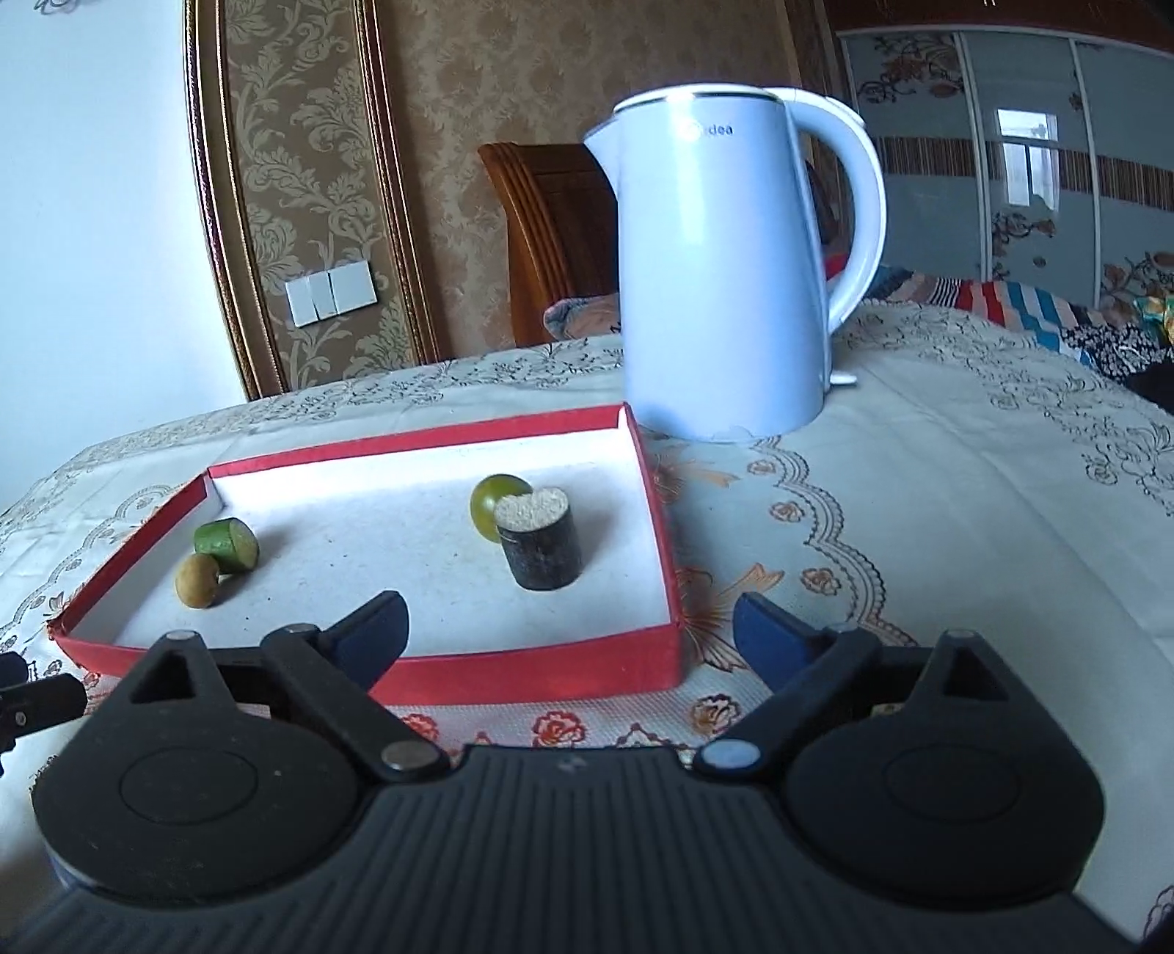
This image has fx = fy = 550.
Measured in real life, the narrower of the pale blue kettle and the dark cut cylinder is the dark cut cylinder.
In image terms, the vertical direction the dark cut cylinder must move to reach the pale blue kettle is up.
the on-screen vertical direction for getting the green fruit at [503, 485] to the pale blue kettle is up
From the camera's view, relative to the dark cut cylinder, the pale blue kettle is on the right.
